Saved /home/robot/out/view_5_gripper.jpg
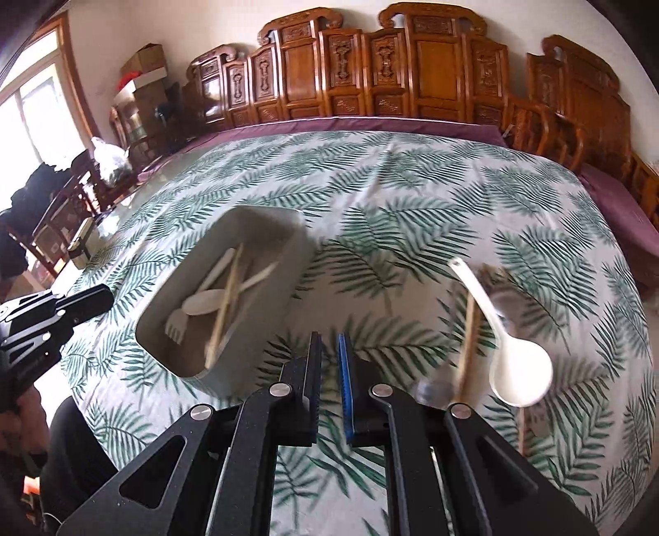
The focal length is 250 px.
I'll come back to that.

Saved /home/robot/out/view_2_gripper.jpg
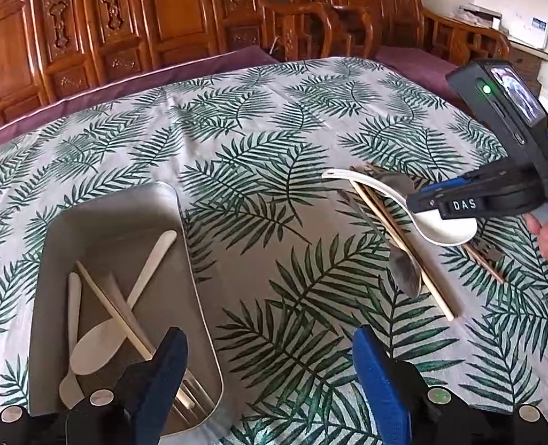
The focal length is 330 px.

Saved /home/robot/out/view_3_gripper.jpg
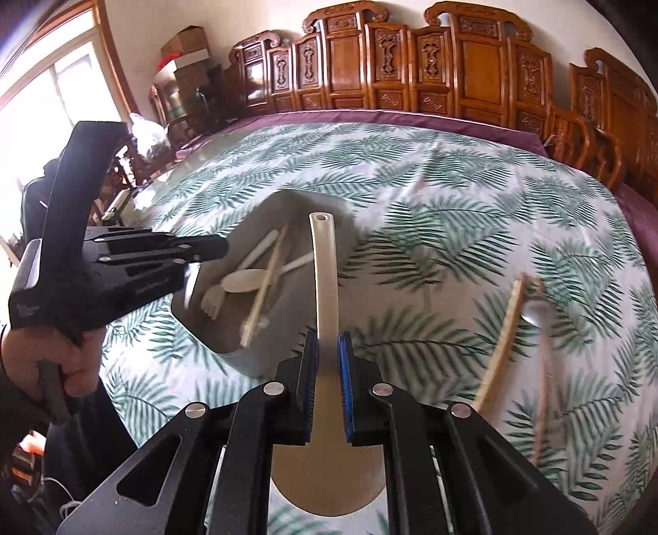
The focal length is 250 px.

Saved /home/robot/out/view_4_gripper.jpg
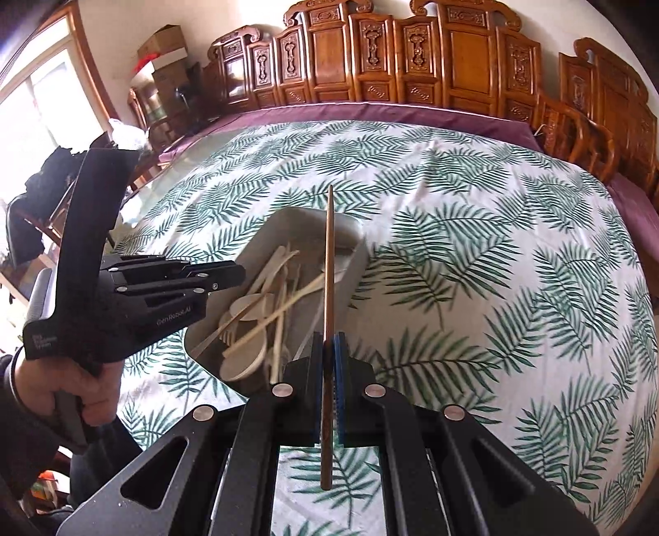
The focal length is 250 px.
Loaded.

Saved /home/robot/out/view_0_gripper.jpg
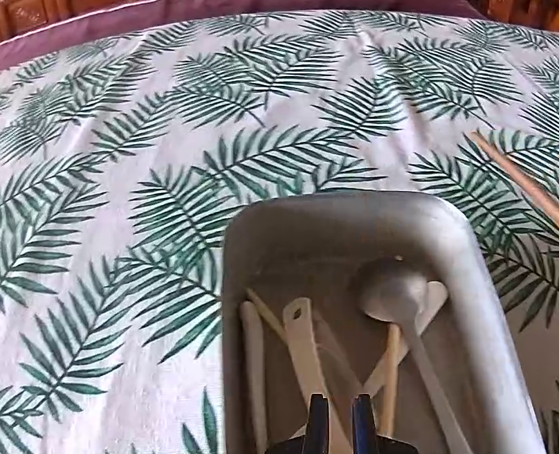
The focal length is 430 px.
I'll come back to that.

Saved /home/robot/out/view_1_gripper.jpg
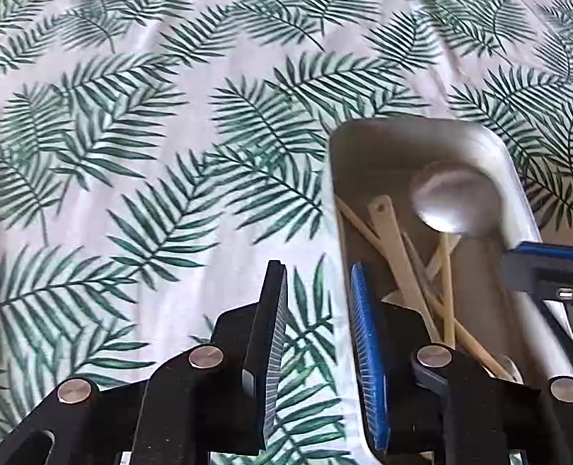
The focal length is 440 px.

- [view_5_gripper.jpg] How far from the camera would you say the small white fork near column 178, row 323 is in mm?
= 244
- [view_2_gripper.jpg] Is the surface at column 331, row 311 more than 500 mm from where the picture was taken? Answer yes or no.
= no
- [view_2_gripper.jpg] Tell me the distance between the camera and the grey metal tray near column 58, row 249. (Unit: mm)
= 242
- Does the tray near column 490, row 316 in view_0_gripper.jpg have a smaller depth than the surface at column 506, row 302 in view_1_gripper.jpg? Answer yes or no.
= yes
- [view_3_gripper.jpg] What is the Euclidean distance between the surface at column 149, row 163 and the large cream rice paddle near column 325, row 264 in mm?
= 1919
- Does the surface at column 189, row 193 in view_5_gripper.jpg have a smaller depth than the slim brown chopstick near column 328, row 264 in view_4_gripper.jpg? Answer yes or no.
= no
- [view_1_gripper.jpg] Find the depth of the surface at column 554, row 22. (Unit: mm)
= 454
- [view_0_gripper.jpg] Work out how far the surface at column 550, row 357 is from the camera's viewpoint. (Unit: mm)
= 202
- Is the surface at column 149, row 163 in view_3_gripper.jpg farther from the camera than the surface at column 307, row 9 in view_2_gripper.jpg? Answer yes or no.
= yes
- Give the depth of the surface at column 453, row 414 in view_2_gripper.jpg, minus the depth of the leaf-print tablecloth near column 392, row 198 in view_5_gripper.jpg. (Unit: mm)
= -291
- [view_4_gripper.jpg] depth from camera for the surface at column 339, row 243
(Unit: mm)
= 309
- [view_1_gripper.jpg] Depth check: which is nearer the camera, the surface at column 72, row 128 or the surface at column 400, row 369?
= surface at column 400, row 369
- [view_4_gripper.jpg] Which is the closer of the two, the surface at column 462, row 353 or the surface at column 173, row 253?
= surface at column 462, row 353
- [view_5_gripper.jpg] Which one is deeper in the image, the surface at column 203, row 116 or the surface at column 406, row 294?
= surface at column 203, row 116
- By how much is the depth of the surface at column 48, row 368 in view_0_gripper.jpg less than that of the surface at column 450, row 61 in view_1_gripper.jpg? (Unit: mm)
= 168
